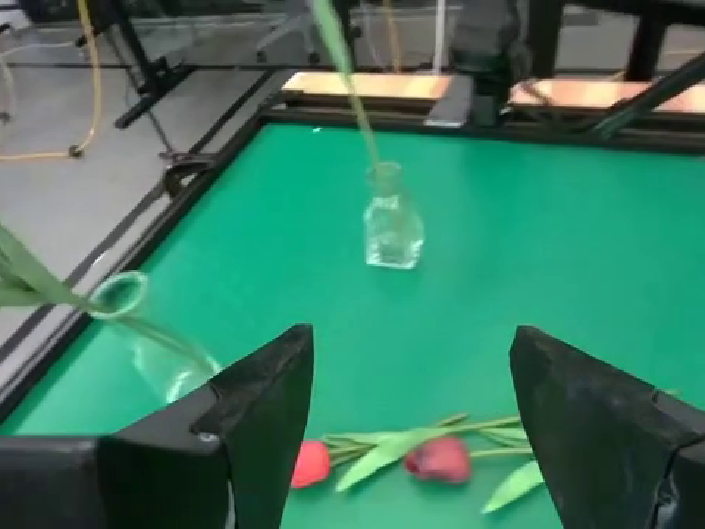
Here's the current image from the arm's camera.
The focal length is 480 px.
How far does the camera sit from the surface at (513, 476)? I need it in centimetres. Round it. 34 centimetres.
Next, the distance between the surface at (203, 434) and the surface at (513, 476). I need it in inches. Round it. 13 inches.
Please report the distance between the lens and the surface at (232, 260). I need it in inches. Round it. 23 inches.
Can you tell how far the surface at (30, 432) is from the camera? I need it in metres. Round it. 0.46 metres.
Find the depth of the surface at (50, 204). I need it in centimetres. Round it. 232 centimetres.
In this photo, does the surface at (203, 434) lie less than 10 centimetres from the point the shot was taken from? Yes.
